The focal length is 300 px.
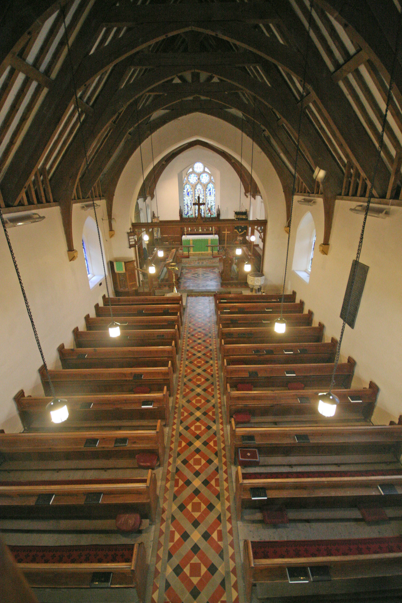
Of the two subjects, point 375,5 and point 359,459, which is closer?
point 375,5

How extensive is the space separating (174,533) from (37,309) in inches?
226

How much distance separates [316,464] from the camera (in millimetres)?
5762

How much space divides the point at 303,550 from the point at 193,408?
3828mm

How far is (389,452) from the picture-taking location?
231 inches

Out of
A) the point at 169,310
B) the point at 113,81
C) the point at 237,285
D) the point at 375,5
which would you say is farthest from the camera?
the point at 237,285

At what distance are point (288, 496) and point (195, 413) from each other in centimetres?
301

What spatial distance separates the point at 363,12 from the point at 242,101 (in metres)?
6.68

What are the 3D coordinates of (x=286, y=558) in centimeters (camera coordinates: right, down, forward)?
(112, 337, 392)

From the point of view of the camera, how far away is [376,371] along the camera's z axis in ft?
21.6

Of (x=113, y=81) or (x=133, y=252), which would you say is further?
(x=133, y=252)

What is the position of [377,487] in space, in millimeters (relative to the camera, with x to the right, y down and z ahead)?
(2875, 3045, 4871)

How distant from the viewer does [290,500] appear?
487 cm

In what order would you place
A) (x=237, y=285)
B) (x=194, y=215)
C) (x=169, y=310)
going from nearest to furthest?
(x=169, y=310)
(x=237, y=285)
(x=194, y=215)

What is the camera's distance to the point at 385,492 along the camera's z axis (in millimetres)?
4746

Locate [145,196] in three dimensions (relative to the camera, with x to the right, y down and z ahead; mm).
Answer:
(-3239, -6153, 17531)

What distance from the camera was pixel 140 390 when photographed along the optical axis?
740 centimetres

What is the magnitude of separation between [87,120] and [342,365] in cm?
894

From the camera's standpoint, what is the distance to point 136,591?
3922mm

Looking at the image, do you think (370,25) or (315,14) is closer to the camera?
(370,25)

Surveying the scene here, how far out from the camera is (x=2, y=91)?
4875 mm

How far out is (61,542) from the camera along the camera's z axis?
4703 mm

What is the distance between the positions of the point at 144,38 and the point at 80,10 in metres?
1.23
